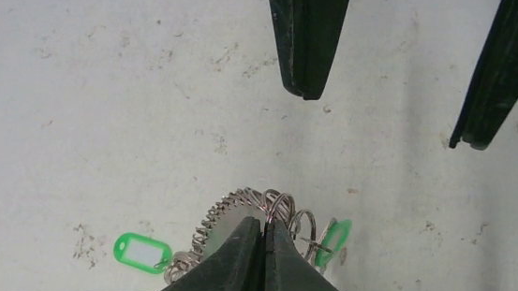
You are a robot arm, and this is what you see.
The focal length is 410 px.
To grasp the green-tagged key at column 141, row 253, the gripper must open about 2.2 cm.
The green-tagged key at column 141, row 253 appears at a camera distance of 28.9 cm.
